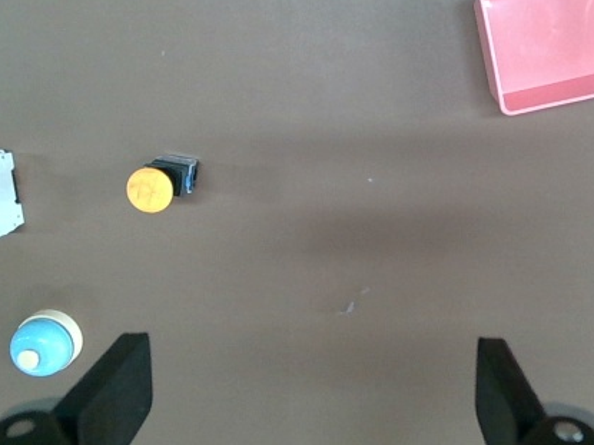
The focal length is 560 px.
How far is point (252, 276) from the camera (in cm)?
55.8
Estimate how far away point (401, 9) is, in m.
0.51
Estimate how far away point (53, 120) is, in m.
0.54
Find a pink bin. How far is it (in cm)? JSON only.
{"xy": [573, 32], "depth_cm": 50.6}
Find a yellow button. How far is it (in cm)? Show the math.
Pixel: (149, 189)
Opposite edges: (128, 190), (172, 190)
Size in the image = 172 - 128 = 44 px
Real size ≈ 3.7 cm
Distance from the camera = focal length * real size / size in the image = 560 * 3.7 / 44 = 47.1 cm
